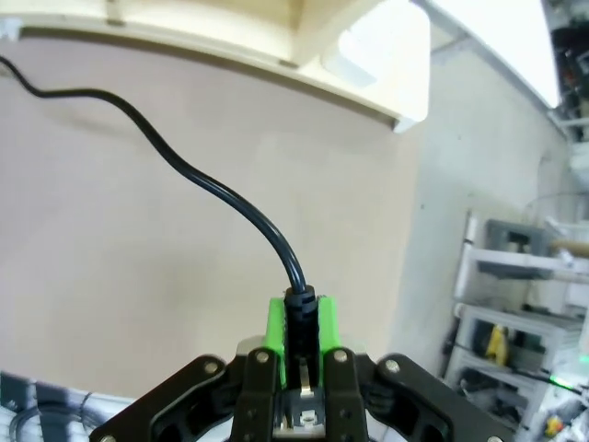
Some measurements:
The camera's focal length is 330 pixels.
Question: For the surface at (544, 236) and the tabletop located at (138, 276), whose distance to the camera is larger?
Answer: the surface at (544, 236)

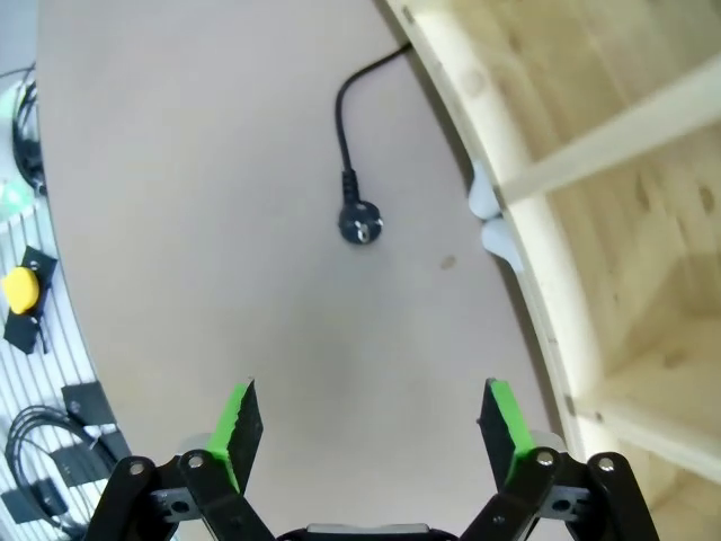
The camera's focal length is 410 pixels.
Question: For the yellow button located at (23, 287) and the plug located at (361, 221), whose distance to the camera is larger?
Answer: the yellow button

